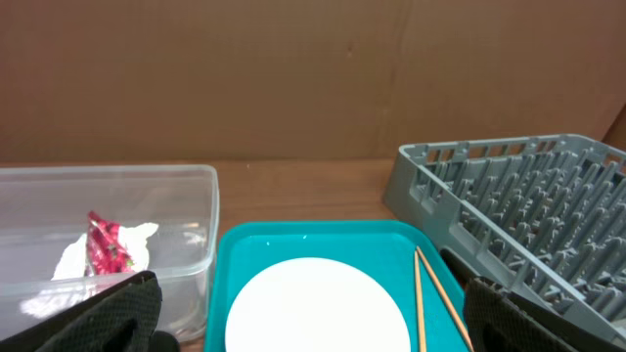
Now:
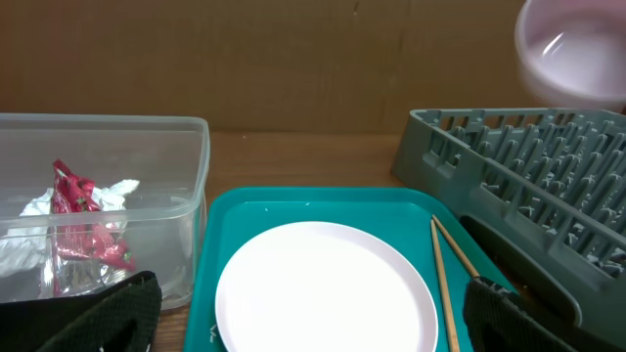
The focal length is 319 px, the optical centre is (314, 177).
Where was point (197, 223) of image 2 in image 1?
[210, 271]
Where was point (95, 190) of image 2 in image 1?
[120, 230]
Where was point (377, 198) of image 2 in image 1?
[367, 230]
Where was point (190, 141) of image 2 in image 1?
[200, 186]
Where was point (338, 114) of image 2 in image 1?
[335, 143]
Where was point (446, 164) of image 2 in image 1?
[429, 200]
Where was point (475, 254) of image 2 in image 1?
[451, 286]
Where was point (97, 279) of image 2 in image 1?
hidden
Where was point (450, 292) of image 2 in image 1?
[426, 323]
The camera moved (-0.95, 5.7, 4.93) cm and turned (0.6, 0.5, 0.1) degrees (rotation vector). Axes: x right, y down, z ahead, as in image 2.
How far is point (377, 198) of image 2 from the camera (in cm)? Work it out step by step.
Match in image 1: (367, 230)
Lens distortion: small
Corrected for the turn = (367, 230) rotated by (-0.6, -0.5, -0.1) degrees = (364, 233)
Disparity in y = 233 - 198 = 35 px
Pixels from centre = 233 - 177 = 56 px
Depth = (focal length * move down - pixels from centre * move ahead) / disparity = (319 * 5.7 - 56 * 4.93) / 35 = (1818.3 - 276.08) / 35 = 1542.22 / 35 = 44.1 cm
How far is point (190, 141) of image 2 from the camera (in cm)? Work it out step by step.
Match in image 1: (200, 186)
Lens distortion: small
Corrected for the turn = (200, 186) rotated by (-0.6, -0.5, -0.1) degrees = (197, 190)
Disparity in y = 190 - 141 = 49 px
Pixels from centre = 190 - 177 = 13 px
Depth = (focal length * move down - pixels from centre * move ahead) / disparity = (319 * 5.7 - 13 * 4.93) / 49 = (1818.3 - 64.09) / 49 = 1754.21 / 49 = 35.8 cm
